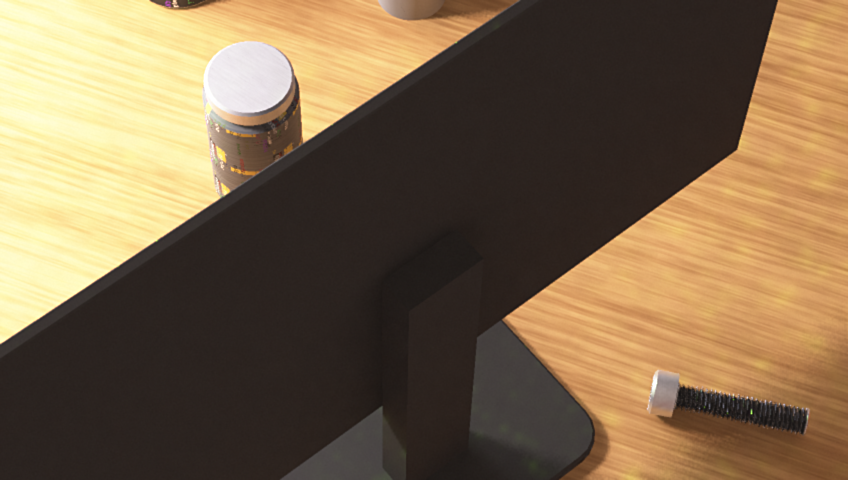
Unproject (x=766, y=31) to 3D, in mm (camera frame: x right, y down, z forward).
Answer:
(216, -131, 1338)

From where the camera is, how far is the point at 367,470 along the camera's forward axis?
4.753ft

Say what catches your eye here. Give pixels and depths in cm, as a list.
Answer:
- bolt (723, 405): 146.4 cm

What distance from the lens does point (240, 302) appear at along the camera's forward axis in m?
1.11

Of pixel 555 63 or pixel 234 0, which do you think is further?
pixel 234 0

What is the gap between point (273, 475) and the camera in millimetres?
1328

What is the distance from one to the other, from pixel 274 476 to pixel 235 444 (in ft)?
0.28

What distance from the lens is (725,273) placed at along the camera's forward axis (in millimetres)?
1539

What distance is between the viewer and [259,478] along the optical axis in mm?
1316

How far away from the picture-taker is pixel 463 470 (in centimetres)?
145.0

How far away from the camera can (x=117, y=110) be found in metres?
1.60

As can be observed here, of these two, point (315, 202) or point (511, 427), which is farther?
point (511, 427)

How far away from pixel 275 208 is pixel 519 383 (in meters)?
0.46

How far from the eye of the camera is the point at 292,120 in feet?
4.82

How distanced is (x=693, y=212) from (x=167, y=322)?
593mm

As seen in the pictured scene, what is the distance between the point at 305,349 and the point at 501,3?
517mm

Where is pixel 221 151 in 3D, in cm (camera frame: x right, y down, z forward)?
(-14.2, -6.2, 148.7)

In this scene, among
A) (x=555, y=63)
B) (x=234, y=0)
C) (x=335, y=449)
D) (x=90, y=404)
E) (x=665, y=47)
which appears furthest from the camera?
(x=234, y=0)
